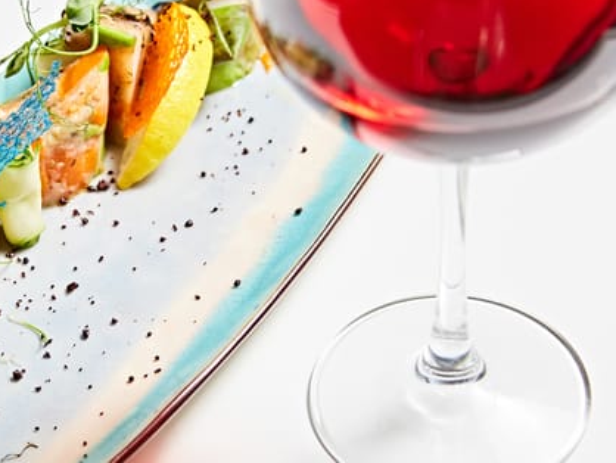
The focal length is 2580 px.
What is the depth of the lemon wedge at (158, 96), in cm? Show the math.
Endpoints: (181, 3), (128, 188)
True size ≈ 6.3 cm
Apparent size = sqrt((181 - 128)^2 + (188 - 3)^2) = 192 px
Distance = focal length * true size / apparent size = 2580 * 6.3 / 192 = 84.7 cm
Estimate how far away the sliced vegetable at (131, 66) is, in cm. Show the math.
Endpoints: (120, 5), (120, 143)
True size ≈ 4.5 cm
Apparent size = 143 - 5 = 138 px
Distance = focal length * true size / apparent size = 2580 * 4.5 / 138 = 84.1 cm
